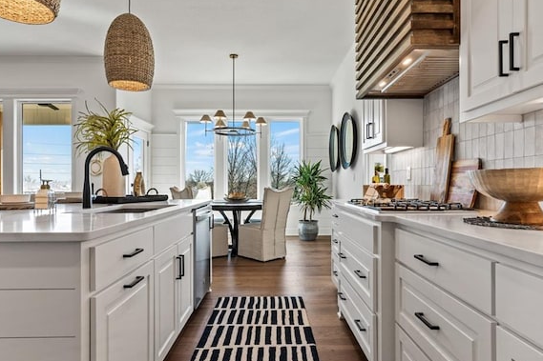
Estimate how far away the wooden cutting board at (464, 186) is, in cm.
216.6
